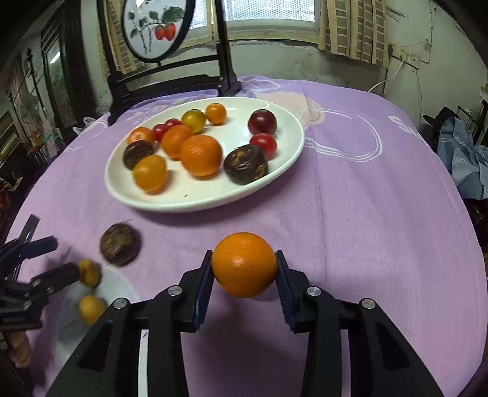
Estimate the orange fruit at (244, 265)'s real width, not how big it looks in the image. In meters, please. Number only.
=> 0.035
